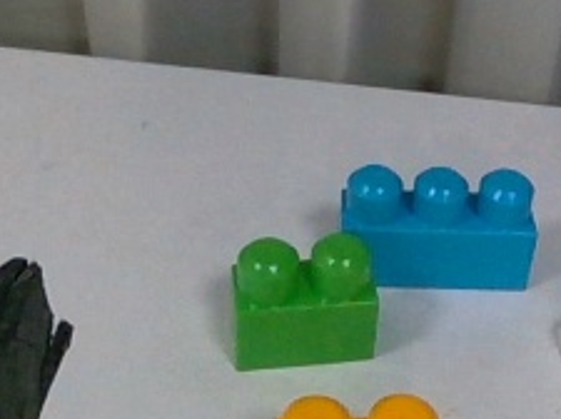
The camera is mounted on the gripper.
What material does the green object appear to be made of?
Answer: Plastic
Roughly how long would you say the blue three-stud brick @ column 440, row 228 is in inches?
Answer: 3.8
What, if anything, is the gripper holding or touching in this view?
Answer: Nothing visible
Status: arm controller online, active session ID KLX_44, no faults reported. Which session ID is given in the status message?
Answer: KLX_44
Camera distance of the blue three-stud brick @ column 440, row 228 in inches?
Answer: 19.2
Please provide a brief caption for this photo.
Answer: Colourful toy bricks on a white surface
